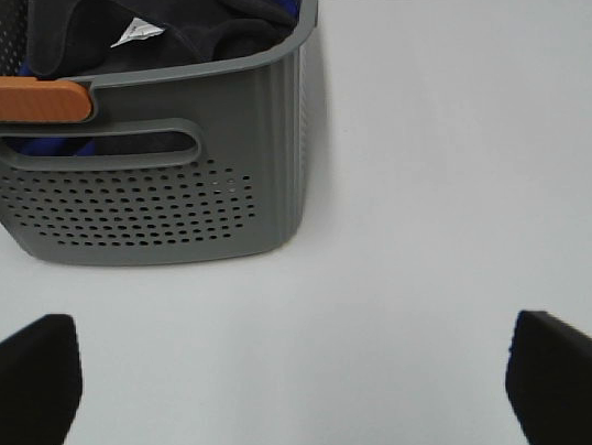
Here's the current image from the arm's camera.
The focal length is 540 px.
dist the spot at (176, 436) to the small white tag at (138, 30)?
Roughly 29.4 cm
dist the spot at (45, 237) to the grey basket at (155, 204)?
Roughly 9.9 cm
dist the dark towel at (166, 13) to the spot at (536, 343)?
Roughly 43.9 cm
